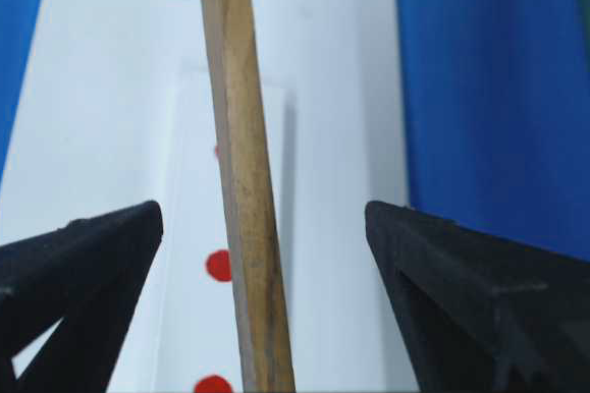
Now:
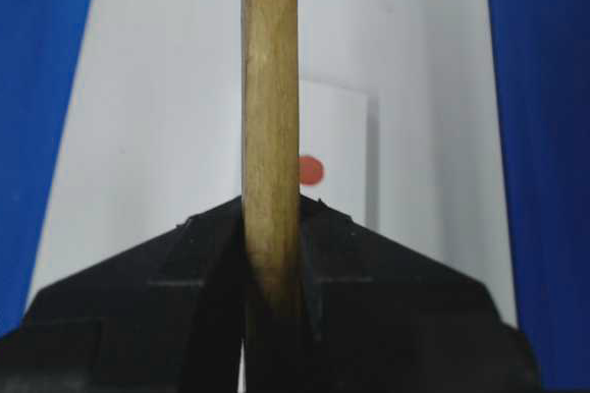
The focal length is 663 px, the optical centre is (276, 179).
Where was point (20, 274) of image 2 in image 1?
out of view
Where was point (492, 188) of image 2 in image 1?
[394, 173]
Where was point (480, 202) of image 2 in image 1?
[383, 184]
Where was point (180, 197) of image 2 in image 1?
[120, 179]
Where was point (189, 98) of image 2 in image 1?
[127, 93]
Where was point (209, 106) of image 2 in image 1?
[146, 100]
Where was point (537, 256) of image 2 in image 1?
hidden
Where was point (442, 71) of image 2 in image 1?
[354, 71]
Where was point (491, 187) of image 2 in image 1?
[393, 172]
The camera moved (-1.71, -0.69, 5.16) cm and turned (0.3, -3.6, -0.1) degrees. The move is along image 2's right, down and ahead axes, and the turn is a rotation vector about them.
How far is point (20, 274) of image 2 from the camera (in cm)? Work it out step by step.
Match in image 1: out of view, so can't triangulate
Depth by eye ≈ 29.9 cm
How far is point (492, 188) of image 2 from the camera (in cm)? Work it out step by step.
Match in image 1: (394, 173)
Lens distortion: small
With the camera's turn undone = (394, 173) rotated by (-0.3, 3.6, 0.1) degrees = (438, 177)
Disparity in x = 438 - 492 = -54 px
Pixels from centre = 438 - 276 = 162 px
Depth = (focal length · move right - pixels from centre · move ahead) / disparity = (663 · (-1.71) - 162 · 5.16) / (-54) = (-1133.73 - 835.92) / (-54) = -1969.65 / (-54) = 36.5 cm
